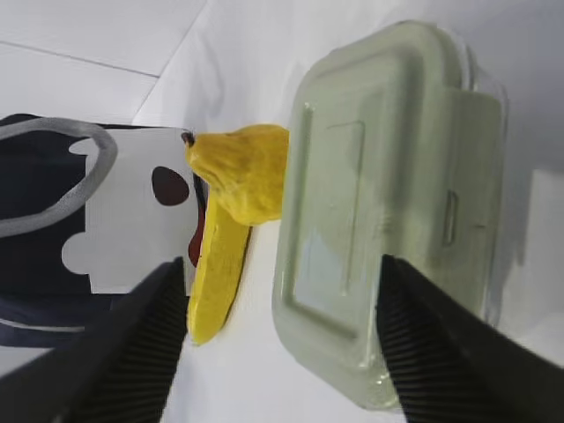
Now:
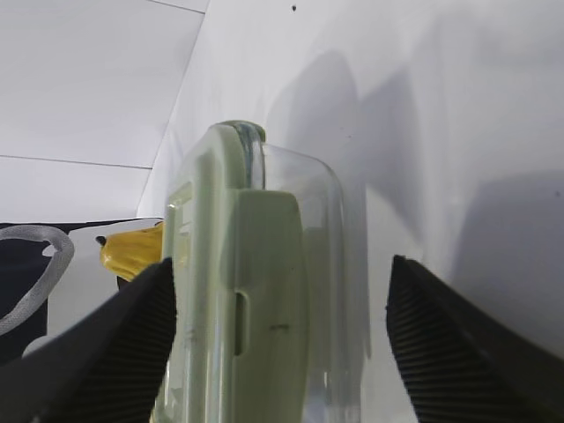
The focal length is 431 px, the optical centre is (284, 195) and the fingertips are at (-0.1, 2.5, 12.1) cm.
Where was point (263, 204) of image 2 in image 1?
[477, 106]
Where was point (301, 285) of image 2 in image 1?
[493, 193]
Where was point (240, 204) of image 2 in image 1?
[458, 103]
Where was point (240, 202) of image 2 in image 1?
[459, 101]
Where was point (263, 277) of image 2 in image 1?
[469, 180]
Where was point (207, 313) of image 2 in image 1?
[406, 208]
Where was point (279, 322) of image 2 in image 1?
[481, 223]
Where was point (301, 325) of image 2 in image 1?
[490, 228]
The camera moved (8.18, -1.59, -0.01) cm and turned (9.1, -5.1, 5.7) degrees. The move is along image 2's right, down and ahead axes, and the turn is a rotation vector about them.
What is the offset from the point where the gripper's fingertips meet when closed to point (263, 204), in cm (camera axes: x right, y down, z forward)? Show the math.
Match in image 1: (477, 106)
Lens distortion: small
With the camera's turn undone = (477, 106) rotated by (-9.1, 5.1, -5.7) degrees = (513, 152)
Shift in x = 513 - 263 = 250 px
Pixels from centre = 513 - 284 = 229 px
Depth = (focal length · move right - pixels from centre · move ahead) / shift = (431 · 8.18 - 229 · (-0.01)) / 250 = (3525.58 - (-2.29)) / 250 = 3527.87 / 250 = 14.1 cm
Right of the camera = (x - centre x) · depth / focal length = (263 - 284) · 14.1 / 431 = -0.7 cm
Down from the camera = (y - centre y) · depth / focal length = (204 - 195) · 14.1 / 431 = 0.3 cm
From the fingertips = (right, down, depth) - fingertips = (-0.7, 0.3, 14.1) - (-0.1, 2.5, 12.1) = (-0.6, -2.2, 2.0) cm
Would the fingertips close on that exact spot? no
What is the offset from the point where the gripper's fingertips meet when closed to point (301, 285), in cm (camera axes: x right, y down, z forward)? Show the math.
Match in image 1: (493, 193)
Lens distortion: small
With the camera's turn undone = (493, 193) rotated by (-9.1, 5.1, -5.7) degrees = (547, 239)
Shift in x = 547 - 301 = 246 px
Pixels from centre = 547 - 284 = 263 px
Depth = (focal length · move right - pixels from centre · move ahead) / shift = (431 · 8.18 - 263 · (-0.01)) / 246 = (3525.58 - (-2.63)) / 246 = 3528.21 / 246 = 14.3 cm
Right of the camera = (x - centre x) · depth / focal length = (301 - 284) · 14.3 / 431 = 0.6 cm
Down from the camera = (y - centre y) · depth / focal length = (285 - 195) · 14.3 / 431 = 3.0 cm
From the fingertips = (right, down, depth) - fingertips = (0.6, 3.0, 14.3) - (-0.1, 2.5, 12.1) = (0.7, 0.5, 2.2) cm
Would the fingertips close on that exact spot? no
